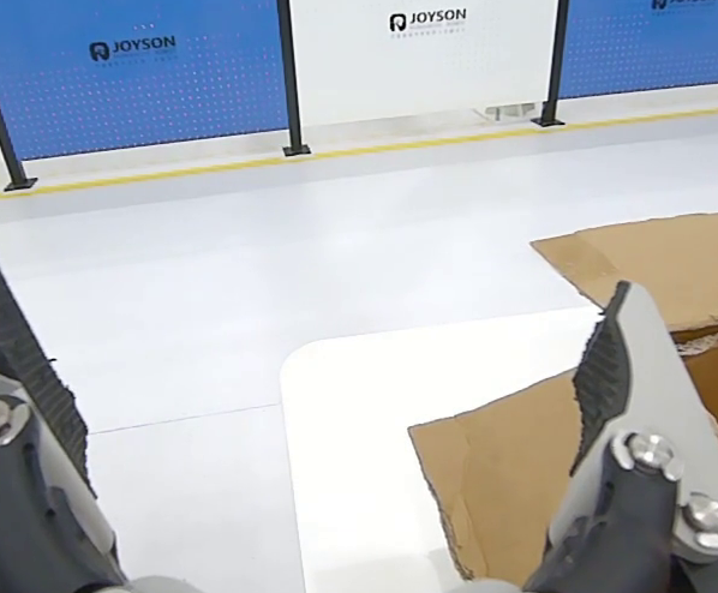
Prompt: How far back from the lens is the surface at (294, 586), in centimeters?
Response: 108.5 centimeters

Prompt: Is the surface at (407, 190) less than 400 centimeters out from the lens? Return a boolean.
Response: true

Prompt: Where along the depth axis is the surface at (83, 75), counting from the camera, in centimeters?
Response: 249.1 centimeters

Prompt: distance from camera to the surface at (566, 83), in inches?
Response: 119.8 inches

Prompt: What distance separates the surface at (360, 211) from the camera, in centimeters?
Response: 230.5 centimeters

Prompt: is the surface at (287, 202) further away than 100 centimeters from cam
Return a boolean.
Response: true

